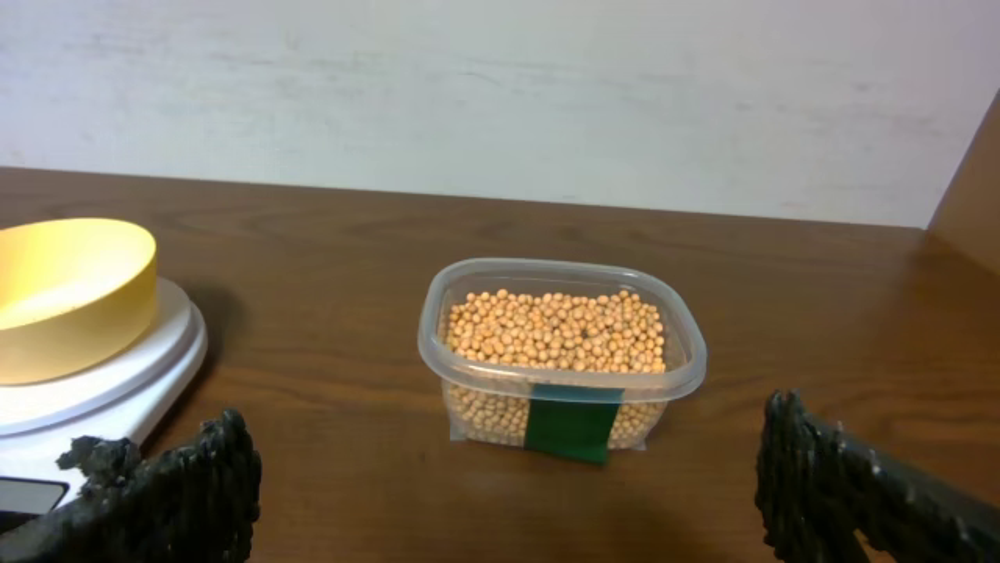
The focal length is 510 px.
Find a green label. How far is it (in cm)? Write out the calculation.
Pixel: (567, 432)
Opposite edges: (530, 411), (610, 427)
Size in the image = √((610 − 530)² + (427 − 411)²) = 82 px
True size ≈ 4.5 cm
Distance from the camera = focal length × true size / size in the image = 510 × 4.5 / 82 = 28.0 cm
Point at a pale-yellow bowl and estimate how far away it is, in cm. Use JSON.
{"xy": [78, 263], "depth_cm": 32.9}
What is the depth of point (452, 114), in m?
0.569
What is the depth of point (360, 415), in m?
0.315
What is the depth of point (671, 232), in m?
0.568
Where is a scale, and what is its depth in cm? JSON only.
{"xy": [110, 401], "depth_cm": 27.3}
